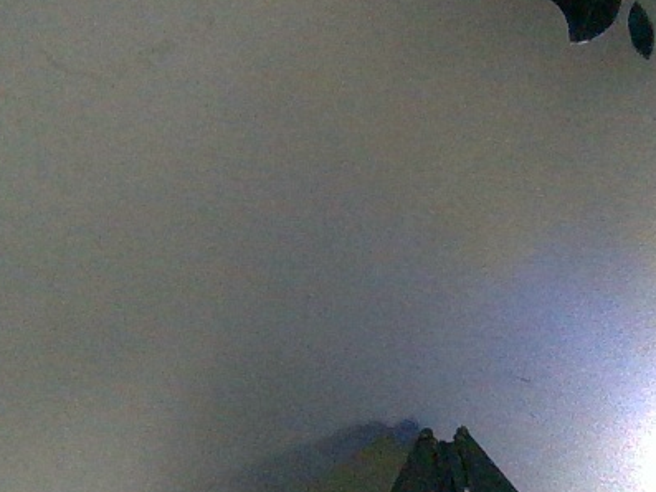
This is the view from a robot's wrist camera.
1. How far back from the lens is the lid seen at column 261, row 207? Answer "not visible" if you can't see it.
It's roughly 11.2 cm from the lens.
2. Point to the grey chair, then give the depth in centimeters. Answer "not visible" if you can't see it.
not visible
